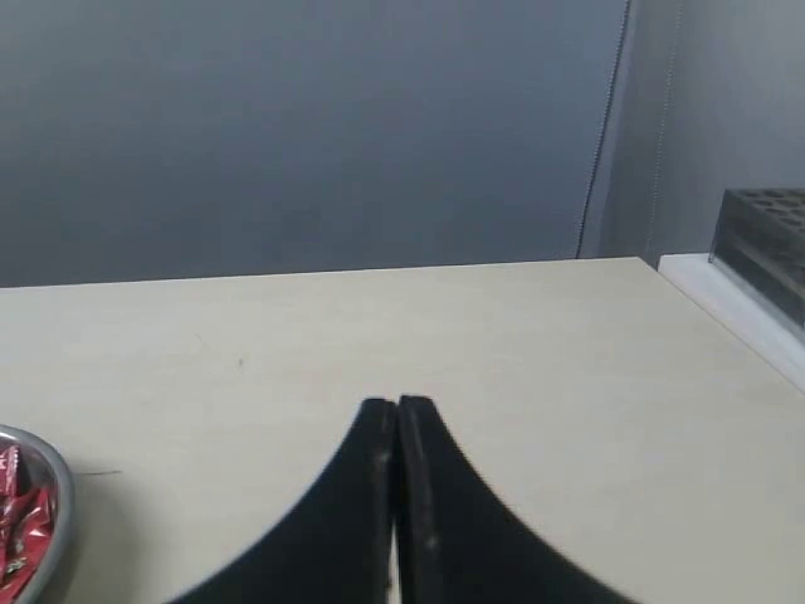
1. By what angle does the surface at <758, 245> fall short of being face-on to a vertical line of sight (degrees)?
83
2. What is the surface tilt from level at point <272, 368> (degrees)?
0
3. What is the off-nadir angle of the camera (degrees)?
62
